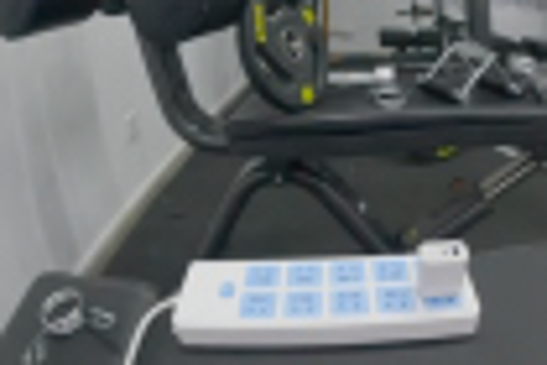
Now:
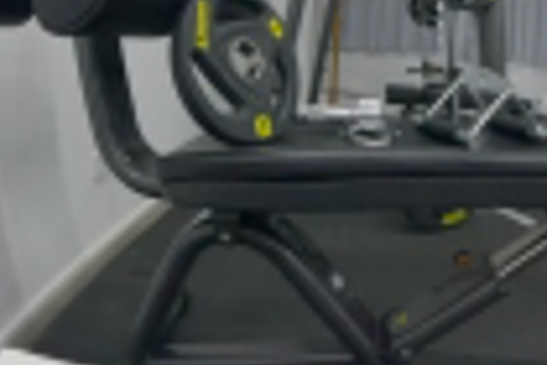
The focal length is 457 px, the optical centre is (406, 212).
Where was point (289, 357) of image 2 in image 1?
hidden
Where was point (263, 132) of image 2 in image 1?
[307, 100]
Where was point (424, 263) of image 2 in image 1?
[423, 191]
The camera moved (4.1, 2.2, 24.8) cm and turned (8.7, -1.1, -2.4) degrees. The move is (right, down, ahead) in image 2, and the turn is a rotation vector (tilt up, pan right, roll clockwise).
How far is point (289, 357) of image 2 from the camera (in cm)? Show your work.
In image 1: hidden, so can't triangulate
Estimated depth ≈ 89.0 cm
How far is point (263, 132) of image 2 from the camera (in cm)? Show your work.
In image 1: (307, 100)
Lens distortion: too large to triangulate
Estimated depth ≈ 64.0 cm
